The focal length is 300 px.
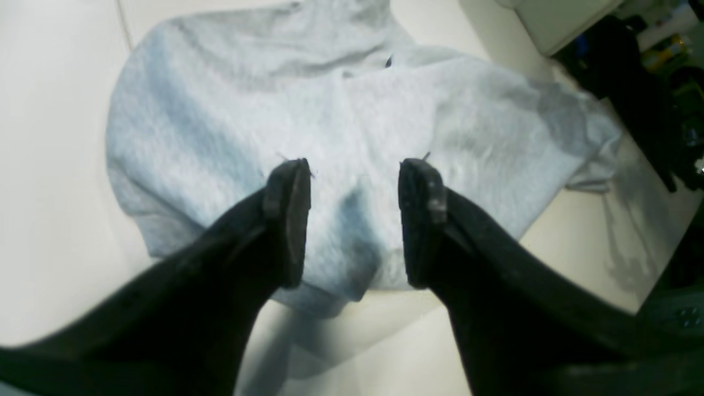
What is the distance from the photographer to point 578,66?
441 millimetres

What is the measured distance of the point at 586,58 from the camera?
17.06 inches

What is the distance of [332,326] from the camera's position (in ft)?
0.64

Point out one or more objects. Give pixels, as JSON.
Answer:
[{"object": "t-shirt", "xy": [352, 127]}]

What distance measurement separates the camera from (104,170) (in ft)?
0.55

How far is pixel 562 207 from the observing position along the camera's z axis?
32.7cm

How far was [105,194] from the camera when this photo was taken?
0.544 ft

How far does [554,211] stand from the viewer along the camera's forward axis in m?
0.32

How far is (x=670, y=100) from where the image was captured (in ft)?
1.57
